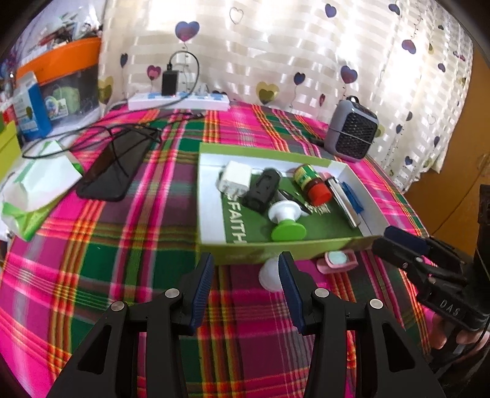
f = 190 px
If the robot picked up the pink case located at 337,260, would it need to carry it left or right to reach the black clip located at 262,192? left
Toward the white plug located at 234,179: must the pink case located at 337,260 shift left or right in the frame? left
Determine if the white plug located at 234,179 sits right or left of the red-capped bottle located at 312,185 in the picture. left
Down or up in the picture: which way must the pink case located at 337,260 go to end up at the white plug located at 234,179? up
